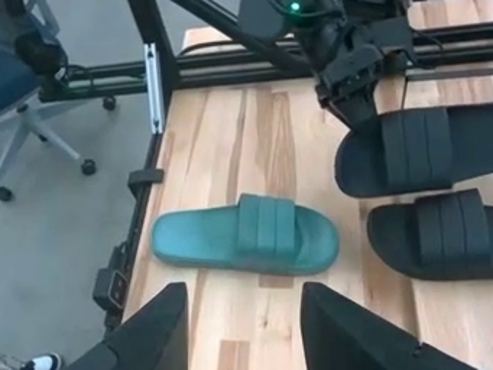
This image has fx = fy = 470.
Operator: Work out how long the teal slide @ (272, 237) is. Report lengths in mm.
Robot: 255 mm
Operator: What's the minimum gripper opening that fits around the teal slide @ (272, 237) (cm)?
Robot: 9.9 cm
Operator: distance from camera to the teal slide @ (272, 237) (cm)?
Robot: 60.2 cm
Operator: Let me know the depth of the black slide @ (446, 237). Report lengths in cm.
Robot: 51.2 cm
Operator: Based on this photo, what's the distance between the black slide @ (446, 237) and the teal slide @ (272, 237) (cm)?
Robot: 20.0 cm
